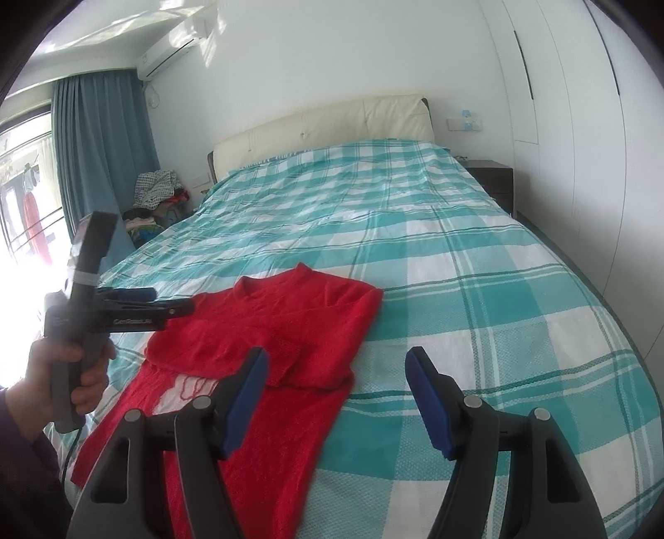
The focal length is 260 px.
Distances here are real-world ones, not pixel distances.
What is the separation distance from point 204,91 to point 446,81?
6.424ft

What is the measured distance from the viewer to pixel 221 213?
1297 mm

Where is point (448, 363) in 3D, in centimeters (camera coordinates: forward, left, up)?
(24.6, -12.2, -8.3)

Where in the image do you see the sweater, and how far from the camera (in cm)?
(290,323), 34.9 cm

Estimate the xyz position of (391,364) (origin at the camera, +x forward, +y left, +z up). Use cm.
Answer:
(27.0, -6.3, -8.7)

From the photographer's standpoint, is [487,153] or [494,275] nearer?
[494,275]

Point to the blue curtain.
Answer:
[99,145]

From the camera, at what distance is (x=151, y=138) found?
5.996ft

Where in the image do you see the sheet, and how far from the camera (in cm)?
[477,269], 33.9 cm

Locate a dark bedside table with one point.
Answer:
(490, 178)

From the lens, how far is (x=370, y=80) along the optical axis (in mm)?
1324

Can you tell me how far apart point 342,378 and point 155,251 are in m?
1.17

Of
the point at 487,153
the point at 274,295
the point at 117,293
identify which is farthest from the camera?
the point at 487,153

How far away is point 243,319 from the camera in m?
0.39

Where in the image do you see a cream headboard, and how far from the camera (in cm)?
[324,120], 140.9 cm

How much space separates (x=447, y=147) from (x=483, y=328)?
5.607ft

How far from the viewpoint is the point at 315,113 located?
1428 millimetres

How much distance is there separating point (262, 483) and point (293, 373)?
13.4cm

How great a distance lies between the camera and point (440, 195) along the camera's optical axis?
2.413ft

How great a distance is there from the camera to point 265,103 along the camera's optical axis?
154.3 centimetres

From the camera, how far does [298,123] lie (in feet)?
4.78

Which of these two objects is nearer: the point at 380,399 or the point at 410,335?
the point at 380,399
